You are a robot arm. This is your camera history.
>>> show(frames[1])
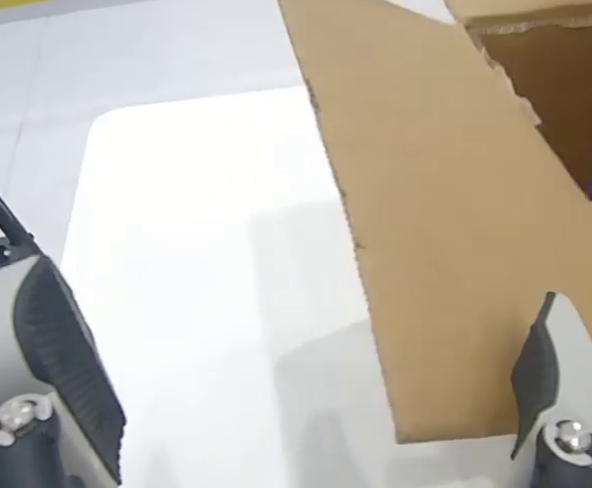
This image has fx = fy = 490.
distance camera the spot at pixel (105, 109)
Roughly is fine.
152 cm.

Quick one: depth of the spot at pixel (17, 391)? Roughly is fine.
8 cm.

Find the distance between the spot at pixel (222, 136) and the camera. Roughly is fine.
48 cm.

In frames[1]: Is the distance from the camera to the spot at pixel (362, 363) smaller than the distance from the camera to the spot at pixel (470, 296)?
No.

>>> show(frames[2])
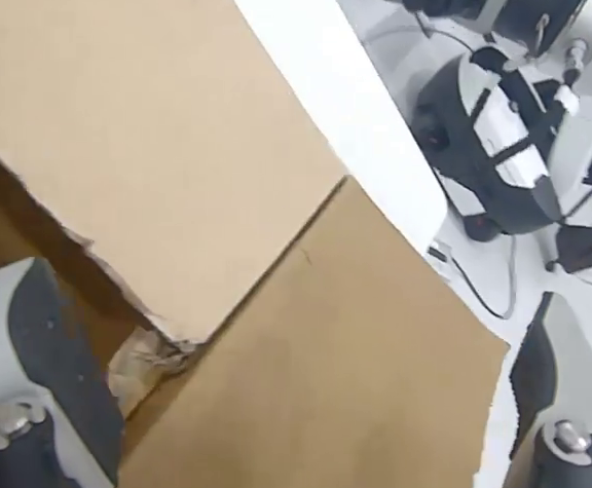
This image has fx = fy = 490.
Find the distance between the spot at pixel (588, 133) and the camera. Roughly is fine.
172 cm.

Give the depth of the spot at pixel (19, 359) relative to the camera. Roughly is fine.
9 cm.

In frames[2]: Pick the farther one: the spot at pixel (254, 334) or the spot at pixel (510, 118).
The spot at pixel (510, 118).

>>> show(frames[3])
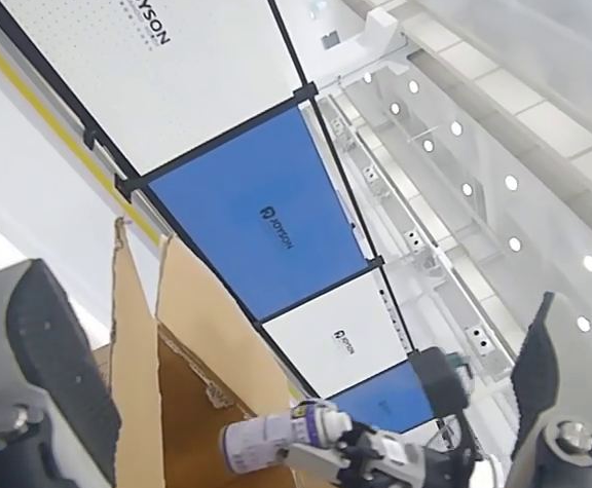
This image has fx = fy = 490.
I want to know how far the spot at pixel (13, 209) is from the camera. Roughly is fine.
164 cm.

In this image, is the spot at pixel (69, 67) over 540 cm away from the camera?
No.

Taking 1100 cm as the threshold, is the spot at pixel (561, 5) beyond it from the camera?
No.

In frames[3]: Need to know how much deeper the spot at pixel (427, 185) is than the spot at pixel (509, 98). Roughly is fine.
159 cm.

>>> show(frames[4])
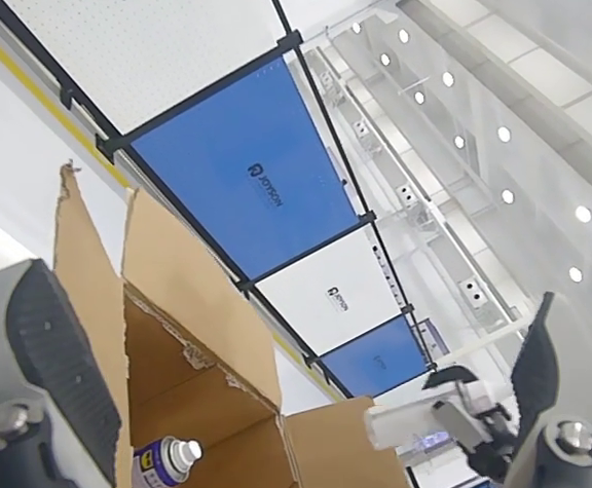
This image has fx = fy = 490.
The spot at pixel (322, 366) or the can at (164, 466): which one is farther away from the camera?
The spot at pixel (322, 366).

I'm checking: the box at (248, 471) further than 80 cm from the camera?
No.

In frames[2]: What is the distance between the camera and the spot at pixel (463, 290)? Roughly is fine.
184 cm.

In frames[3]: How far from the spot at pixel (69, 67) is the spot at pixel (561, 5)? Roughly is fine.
523 cm.

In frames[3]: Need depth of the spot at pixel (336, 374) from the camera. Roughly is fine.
434 cm.

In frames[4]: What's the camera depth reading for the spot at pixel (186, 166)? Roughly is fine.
285 cm.

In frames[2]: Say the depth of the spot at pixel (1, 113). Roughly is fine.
13 cm.

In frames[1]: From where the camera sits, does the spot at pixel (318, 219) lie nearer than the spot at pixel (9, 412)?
No.

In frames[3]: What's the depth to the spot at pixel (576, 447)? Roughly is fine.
8 cm.

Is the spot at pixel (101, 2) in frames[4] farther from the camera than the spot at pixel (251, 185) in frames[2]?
Yes.

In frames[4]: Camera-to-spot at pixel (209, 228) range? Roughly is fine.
322 cm.

